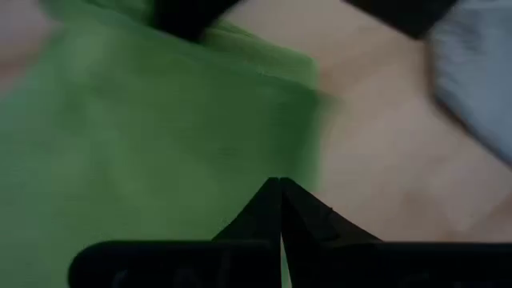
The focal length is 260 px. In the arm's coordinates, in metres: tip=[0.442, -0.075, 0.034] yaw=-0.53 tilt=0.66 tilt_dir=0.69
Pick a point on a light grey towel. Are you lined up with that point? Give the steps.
Light grey towel: at (472, 36)
Where the gripper would land if it went straight down: (260, 197)
Error right in the image ≈ 0.133 m
Error up in the image ≈ 0.103 m
Image right, in the arm's axes = (cos(yaw), sin(yaw)) = (cos(-0.53), sin(-0.53)) = (0.863, -0.506)
Image up, in the arm's axes = (-sin(yaw), cos(yaw)) = (0.506, 0.863)
Move = error right · image right + error up · image up = 0.133 · (0.863, -0.506) + 0.103 · (0.506, 0.863) = (0.167, 0.022) m
Goal = tip + move = (0.442, -0.075) + (0.167, 0.022) = (0.609, -0.053) m
Distance to move = √(0.167² + 0.022²) = 0.168 m
Lined up (within 0.02 m)? 0.168 ≥ 0.02, so no
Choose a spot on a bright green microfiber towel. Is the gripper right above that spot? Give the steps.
Bright green microfiber towel: at (155, 121)
Where the gripper would land if it went straight down: (260, 197)
Error right in the image ≈ -0.057 m
Error up in the image ≈ 0.038 m
Image right, in the arm's axes = (cos(yaw), sin(yaw)) = (cos(-0.53), sin(-0.53)) = (0.863, -0.506)
Image up, in the arm's axes = (-sin(yaw), cos(yaw)) = (0.506, 0.863)
Move = error right · image right + error up · image up = -0.057 · (0.863, -0.506) + 0.038 · (0.506, 0.863) = (-0.030, 0.062) m
Goal = tip + move = (0.442, -0.075) + (-0.030, 0.062) = (0.412, -0.013) m
Distance to move = √((-0.030)² + 0.062²) = 0.069 m
Lined up (within 0.02 m)? 0.069 ≥ 0.02, so no
